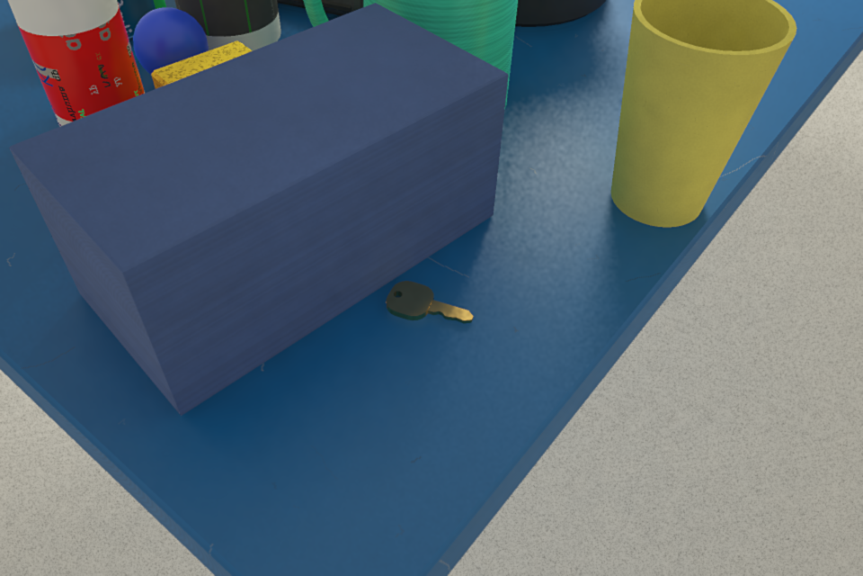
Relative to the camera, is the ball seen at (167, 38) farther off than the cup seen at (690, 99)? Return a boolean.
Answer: True
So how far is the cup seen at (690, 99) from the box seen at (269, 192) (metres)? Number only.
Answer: 0.181
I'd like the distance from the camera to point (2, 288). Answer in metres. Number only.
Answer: 0.330
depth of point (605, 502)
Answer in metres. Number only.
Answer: 1.172
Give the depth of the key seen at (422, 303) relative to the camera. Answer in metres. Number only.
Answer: 0.324
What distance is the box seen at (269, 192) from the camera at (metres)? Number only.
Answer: 0.254
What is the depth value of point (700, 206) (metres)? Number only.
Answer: 0.364
